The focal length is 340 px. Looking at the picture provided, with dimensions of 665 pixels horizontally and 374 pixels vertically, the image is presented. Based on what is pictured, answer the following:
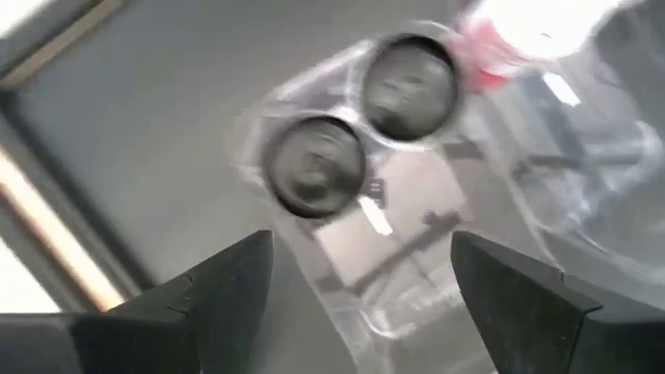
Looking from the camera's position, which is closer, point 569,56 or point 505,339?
point 505,339

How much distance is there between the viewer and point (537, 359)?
0.233 feet

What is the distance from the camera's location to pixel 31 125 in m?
0.318

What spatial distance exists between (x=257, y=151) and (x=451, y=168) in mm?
186

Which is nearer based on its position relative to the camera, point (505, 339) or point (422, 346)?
point (505, 339)

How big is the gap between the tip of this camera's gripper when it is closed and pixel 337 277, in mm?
234

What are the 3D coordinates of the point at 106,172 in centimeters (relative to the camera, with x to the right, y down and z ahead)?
(-22.1, -1.6, 32.2)

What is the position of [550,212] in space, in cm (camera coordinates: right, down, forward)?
(21.0, 2.2, 32.7)

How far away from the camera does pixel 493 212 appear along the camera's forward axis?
0.325m

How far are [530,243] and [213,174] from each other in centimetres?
31.7

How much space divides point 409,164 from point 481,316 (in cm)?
23.8

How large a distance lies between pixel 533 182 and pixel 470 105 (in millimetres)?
97

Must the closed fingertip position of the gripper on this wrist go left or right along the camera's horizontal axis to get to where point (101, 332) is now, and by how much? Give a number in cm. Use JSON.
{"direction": "left", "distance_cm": 3.7}

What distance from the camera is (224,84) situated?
1.028 feet

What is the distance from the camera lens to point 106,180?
1.060 ft

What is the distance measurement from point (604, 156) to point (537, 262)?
0.325m

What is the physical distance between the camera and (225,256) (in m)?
0.085

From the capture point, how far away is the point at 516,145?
320 millimetres

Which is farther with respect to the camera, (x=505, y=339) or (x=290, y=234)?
(x=290, y=234)

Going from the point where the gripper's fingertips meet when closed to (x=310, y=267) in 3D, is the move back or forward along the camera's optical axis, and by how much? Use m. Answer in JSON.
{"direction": "forward", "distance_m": 0.223}

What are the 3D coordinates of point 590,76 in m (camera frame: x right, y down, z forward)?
(0.242, -0.108, 0.315)

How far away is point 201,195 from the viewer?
325 mm

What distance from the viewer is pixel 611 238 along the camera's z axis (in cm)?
33.2

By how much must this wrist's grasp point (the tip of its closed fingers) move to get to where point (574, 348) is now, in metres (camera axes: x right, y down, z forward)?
(0.034, 0.010, -0.048)

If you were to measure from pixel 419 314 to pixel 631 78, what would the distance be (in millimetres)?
304
